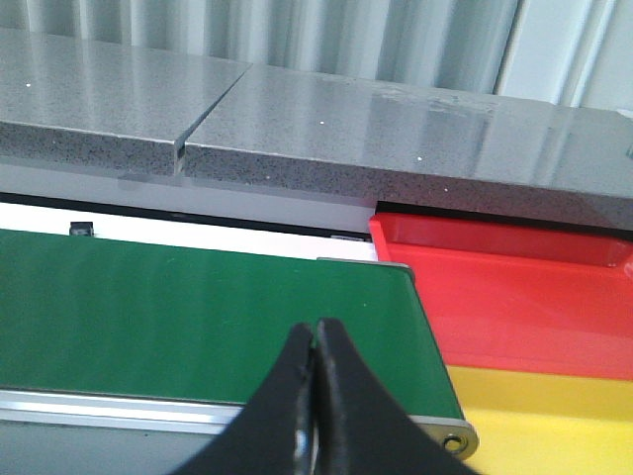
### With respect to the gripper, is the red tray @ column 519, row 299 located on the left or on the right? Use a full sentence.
Measured against the claw, the red tray @ column 519, row 299 lies right.

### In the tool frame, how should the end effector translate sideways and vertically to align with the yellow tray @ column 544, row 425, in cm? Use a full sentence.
Aligning the claw with the yellow tray @ column 544, row 425 in the gripper's own frame takes 15.7 centimeters to the right and 18.0 centimeters down.

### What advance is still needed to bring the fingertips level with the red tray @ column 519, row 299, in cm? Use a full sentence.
The forward distance from the fingertips along the tool axis to the red tray @ column 519, row 299 is 34.0 centimeters.

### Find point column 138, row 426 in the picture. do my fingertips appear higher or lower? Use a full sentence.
In the picture, the fingertips appear higher than point column 138, row 426.

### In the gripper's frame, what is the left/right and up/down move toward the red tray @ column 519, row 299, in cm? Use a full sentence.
The alignment correction needed for the red tray @ column 519, row 299 in gripper coordinates is 20.2 centimeters to the right and 17.1 centimeters down.

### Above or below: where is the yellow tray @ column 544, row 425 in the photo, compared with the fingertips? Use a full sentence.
In the photo, the yellow tray @ column 544, row 425 is below the fingertips.

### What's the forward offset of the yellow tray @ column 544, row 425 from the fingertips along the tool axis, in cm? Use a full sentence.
Moving straight along its axis, the tool tip reaches the level of the yellow tray @ column 544, row 425 after 17.6 centimeters.

